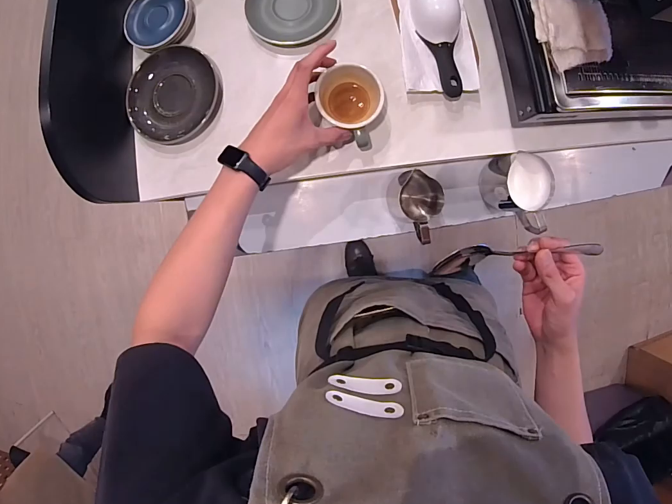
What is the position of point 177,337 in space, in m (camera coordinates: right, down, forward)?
(-0.161, 0.091, 0.377)

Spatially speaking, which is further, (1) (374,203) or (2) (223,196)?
(1) (374,203)

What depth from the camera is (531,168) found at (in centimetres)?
53.5

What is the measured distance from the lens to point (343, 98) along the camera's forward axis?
0.515 m

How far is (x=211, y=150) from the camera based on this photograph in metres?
0.550

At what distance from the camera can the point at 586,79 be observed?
39.2 cm

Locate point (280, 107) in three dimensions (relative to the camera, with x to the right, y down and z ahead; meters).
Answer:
(-0.064, -0.164, 0.428)

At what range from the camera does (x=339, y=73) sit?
495 mm

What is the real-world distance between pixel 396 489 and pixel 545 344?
0.310 metres

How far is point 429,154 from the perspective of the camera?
1.775ft

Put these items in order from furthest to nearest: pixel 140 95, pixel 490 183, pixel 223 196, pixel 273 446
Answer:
pixel 490 183
pixel 140 95
pixel 223 196
pixel 273 446

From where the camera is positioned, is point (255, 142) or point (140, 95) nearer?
point (255, 142)

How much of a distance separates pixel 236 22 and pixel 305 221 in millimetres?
337

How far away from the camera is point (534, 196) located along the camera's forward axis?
1.756ft

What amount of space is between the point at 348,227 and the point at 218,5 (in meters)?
0.417

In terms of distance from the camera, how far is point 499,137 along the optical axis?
21.10 inches

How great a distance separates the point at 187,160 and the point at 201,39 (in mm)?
193

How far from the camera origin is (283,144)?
44.1cm

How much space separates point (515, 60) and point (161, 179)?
536 millimetres

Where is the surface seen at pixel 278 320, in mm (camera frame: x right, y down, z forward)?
(-221, 267, 1516)

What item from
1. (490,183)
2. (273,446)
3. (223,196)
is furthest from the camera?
(490,183)

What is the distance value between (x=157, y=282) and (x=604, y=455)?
0.467 meters
